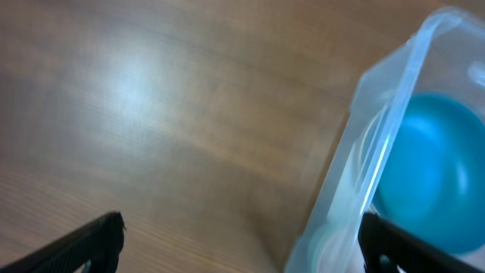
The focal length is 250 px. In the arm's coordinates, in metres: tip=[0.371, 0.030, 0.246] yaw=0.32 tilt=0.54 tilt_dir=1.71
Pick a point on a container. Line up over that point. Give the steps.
Container: pixel (435, 65)
Where the gripper would land: (223, 174)
Offset right in the picture ≈ 0.266 m
Offset up in the picture ≈ 0.142 m
Picture right, in the arm's axes = (cos(yaw), sin(yaw)) = (cos(0.32), sin(0.32)) = (0.949, 0.315)
Picture up, in the arm's axes = (-sin(yaw), cos(yaw)) = (-0.315, 0.949)
Move = offset right × picture right + offset up × picture up = 0.266 × (0.949, 0.315) + 0.142 × (-0.315, 0.949) = (0.208, 0.219) m
Target = tip + move = (0.371, 0.030) + (0.208, 0.219) = (0.579, 0.249) m
Length of the move = √(0.208² + 0.219²) = 0.302 m
Lined up to begin with (within 0.02 m)? 0.302 ≥ 0.02, so no
